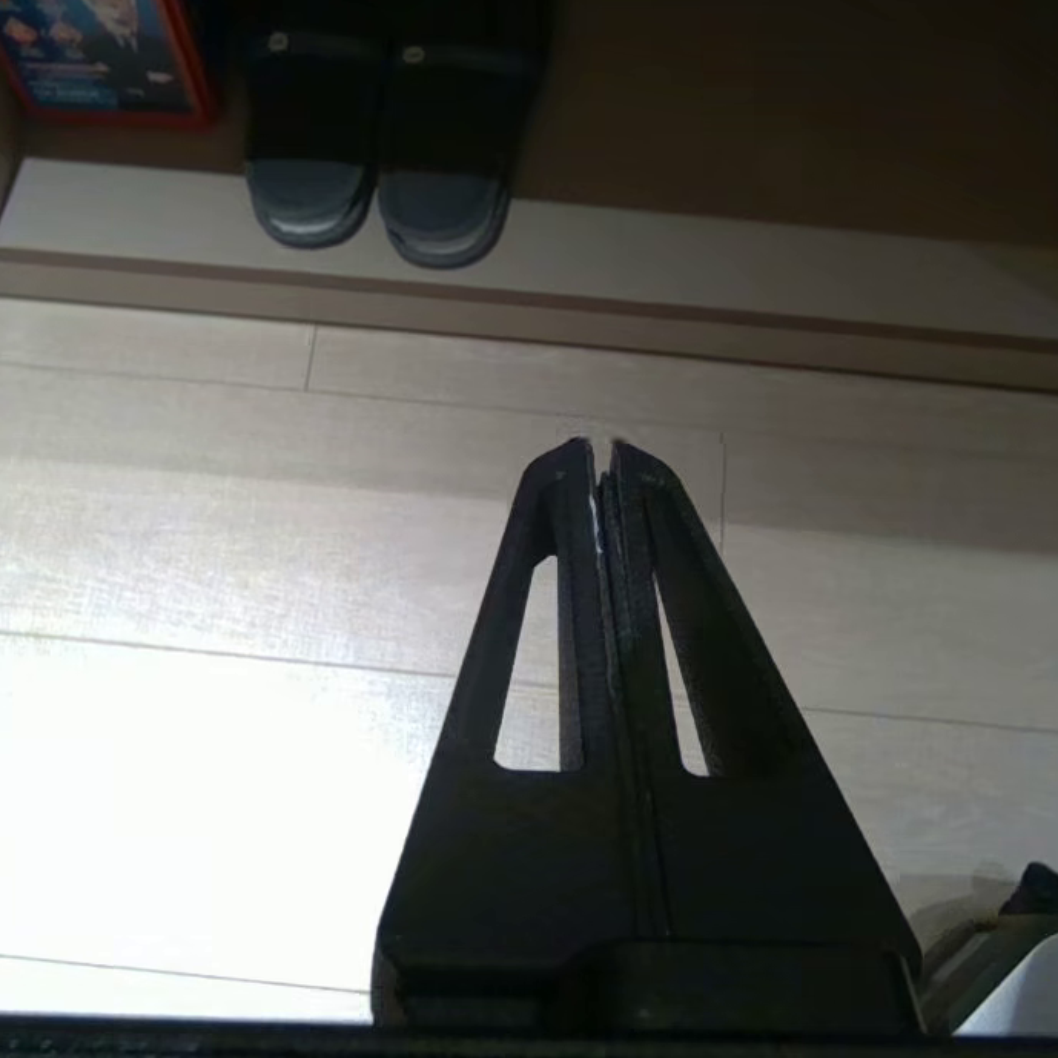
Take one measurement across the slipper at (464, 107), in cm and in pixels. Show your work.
Actual span ~ 9.8 cm
Edges: (387, 94), (528, 118)
Span in the image = sqrt((528 - 387)**2 + (118 - 94)**2) = 143 px
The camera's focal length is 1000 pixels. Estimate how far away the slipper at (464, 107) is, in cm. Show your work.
Distance from the camera = focal length * actual span / span in the image = 1000 * 9.8 / 143 = 68.5 cm
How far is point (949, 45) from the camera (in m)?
0.74
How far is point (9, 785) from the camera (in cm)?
64.0
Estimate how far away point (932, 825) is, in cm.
64.5
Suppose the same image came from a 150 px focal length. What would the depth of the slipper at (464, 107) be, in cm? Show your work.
Distance from the camera = focal length * actual span / span in the image = 150 * 9.8 / 143 = 10.3 cm
